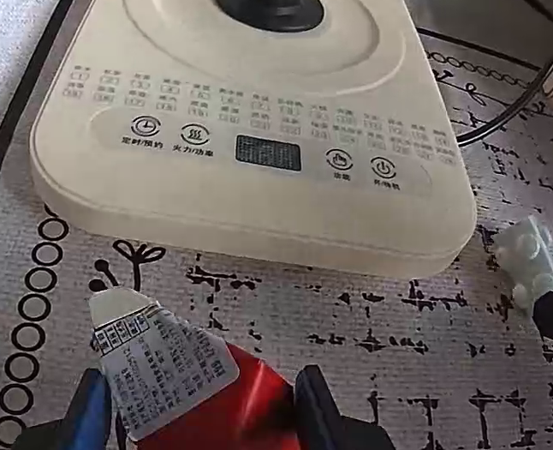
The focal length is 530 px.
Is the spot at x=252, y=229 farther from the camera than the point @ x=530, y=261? no
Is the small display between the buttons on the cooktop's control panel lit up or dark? The small display is dark.
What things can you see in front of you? I can see a cream-coloured cooktop with a control panel, a dark round object on top of it, a red item with a white printed label between the gripper's fingers, a whitish bumpy object at the right, a dark cable and a patterned tablecloth.
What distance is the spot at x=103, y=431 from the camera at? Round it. Relative to the camera, the spot at x=103, y=431 sits at a depth of 4 inches.
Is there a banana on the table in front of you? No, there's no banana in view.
